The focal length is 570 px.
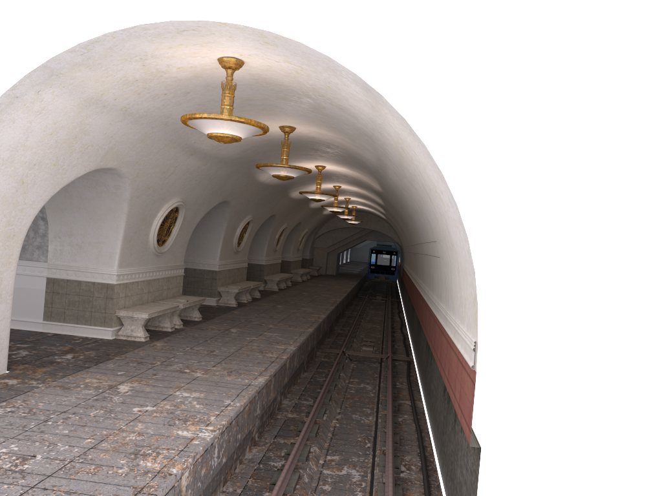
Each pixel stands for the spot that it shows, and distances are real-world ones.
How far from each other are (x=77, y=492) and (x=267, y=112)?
250 inches

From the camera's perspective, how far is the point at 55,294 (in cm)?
1017

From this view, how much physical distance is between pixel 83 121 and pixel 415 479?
625 centimetres

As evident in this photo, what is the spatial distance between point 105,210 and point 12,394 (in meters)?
4.11

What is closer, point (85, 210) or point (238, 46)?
point (238, 46)

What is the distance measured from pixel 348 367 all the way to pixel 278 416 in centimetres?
499

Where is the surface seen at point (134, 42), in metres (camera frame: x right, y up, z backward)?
(-2.01, 2.10, -5.86)

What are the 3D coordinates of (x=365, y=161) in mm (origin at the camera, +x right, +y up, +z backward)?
(689, 1718, -11413)

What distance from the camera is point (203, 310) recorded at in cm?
1481

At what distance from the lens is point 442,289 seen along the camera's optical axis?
341 inches

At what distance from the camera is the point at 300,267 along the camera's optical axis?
30939 millimetres

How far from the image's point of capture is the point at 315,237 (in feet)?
113

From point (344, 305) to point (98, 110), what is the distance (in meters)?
16.3

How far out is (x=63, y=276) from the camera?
1015 centimetres

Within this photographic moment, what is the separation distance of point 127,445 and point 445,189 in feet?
12.5

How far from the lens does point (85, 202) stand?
9.79m

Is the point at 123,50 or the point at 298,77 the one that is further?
the point at 298,77

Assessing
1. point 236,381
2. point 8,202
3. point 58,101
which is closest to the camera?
point 58,101

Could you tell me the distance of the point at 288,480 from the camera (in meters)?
7.00

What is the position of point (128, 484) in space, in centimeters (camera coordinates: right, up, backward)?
(-157, -185, -447)

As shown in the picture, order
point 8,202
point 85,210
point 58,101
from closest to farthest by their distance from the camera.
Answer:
point 58,101 < point 8,202 < point 85,210

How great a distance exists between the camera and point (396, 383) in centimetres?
1269

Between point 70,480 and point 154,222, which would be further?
point 154,222
